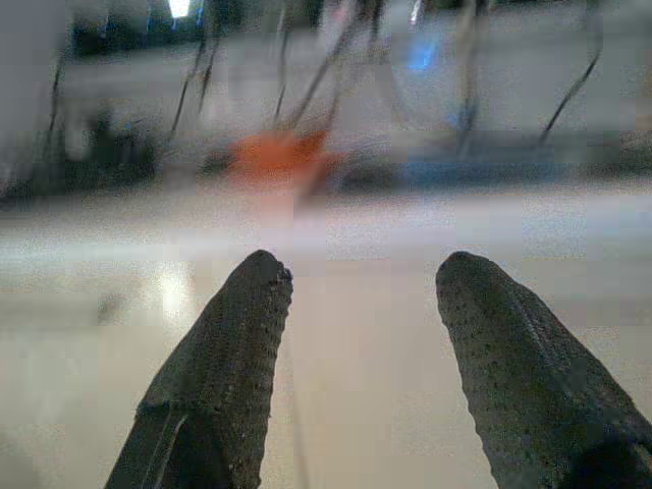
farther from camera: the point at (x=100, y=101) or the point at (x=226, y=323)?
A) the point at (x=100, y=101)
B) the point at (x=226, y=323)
A) the point at (x=100, y=101)
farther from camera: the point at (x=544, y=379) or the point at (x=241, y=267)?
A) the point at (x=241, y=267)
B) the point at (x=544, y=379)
A) the point at (x=241, y=267)
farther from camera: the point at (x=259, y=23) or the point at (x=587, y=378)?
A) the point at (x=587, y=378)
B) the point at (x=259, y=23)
B) the point at (x=259, y=23)
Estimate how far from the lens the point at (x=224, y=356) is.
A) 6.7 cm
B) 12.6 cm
A) 6.7 cm
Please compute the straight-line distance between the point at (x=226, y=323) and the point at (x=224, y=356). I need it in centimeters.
0.7 cm.
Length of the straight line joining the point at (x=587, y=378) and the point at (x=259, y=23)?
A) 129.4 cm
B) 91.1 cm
B) 91.1 cm
